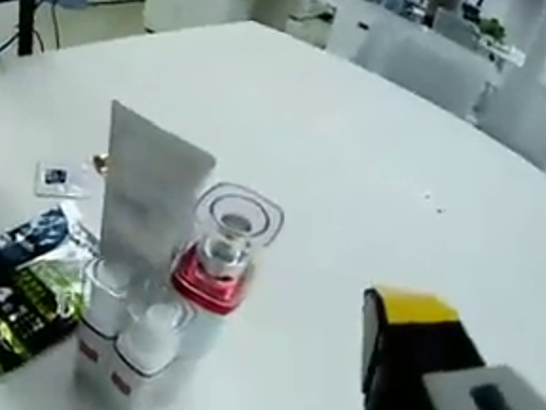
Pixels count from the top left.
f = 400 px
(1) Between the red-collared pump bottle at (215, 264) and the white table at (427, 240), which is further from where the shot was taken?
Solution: The white table lies farther out.
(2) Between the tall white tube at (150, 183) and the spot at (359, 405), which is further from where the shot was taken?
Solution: The spot at (359, 405) lies farther out.
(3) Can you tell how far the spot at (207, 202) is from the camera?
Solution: 18.4 centimetres, roughly.
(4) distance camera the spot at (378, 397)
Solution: I'd estimate 8.6 centimetres.
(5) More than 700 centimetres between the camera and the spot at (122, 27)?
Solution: No.
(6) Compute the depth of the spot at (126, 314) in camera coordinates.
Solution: Somewhere near 17.6 centimetres.
